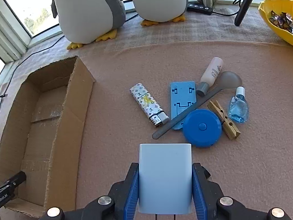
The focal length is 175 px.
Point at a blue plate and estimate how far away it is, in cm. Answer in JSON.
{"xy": [182, 103], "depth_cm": 24.7}
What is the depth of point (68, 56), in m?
0.384
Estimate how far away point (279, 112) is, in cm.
21.8
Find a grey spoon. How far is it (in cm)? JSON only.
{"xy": [201, 99], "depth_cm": 24.2}
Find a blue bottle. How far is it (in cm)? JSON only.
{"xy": [239, 109], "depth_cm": 21.5}
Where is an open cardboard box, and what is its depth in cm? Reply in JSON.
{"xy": [71, 107], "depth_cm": 22.9}
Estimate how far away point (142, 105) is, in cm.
25.2
